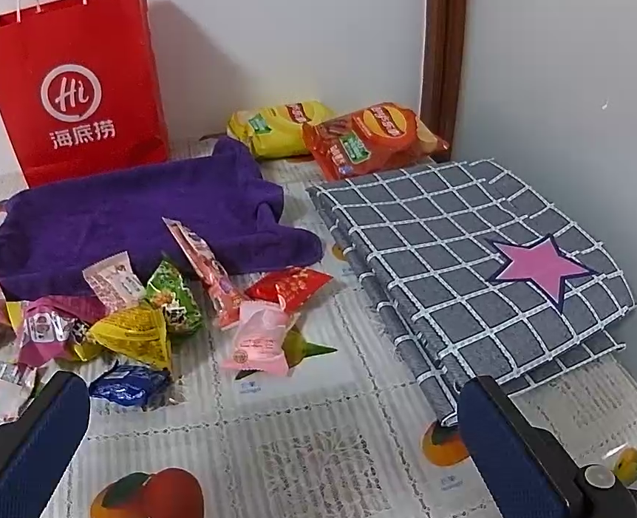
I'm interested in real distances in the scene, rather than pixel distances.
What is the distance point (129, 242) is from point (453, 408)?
1.280ft

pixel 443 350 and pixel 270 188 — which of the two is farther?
pixel 270 188

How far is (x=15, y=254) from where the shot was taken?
451 mm

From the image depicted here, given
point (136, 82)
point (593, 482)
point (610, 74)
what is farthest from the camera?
point (136, 82)

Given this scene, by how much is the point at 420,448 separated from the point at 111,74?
1.796 feet

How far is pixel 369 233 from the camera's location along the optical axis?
462 mm

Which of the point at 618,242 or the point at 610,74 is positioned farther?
the point at 618,242

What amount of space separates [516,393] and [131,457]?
303mm

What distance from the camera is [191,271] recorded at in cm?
43.5

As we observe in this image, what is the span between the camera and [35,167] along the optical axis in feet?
1.846

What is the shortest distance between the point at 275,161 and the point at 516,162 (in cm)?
37.4

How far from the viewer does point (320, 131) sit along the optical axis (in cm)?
61.1

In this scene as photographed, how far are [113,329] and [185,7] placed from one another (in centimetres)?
51.1

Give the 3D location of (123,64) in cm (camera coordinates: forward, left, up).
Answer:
(50.8, 24.7, 25.1)

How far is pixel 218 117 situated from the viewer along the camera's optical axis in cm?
72.6

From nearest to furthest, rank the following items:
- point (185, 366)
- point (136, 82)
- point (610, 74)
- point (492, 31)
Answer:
1. point (185, 366)
2. point (610, 74)
3. point (136, 82)
4. point (492, 31)

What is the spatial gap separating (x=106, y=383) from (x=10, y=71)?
0.434 m

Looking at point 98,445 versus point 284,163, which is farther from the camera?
point 284,163

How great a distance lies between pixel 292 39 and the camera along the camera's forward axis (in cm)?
67.6

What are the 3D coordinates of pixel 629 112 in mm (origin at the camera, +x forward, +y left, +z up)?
(414, -363, 163)

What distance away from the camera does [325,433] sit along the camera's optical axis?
0.321m

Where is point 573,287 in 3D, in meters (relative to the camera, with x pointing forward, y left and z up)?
(0.395, -0.250, -0.029)

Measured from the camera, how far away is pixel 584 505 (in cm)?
6.4
